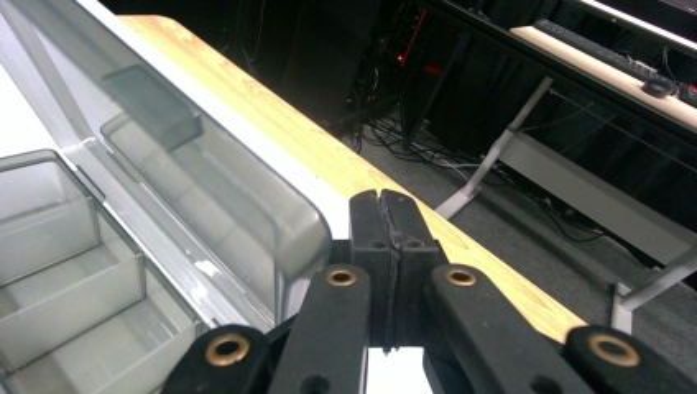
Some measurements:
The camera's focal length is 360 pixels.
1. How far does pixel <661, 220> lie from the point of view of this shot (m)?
Approximately 1.28 m
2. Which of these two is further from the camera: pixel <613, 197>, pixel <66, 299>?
Pixel <613, 197>
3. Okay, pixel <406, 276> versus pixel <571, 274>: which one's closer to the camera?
Pixel <406, 276>
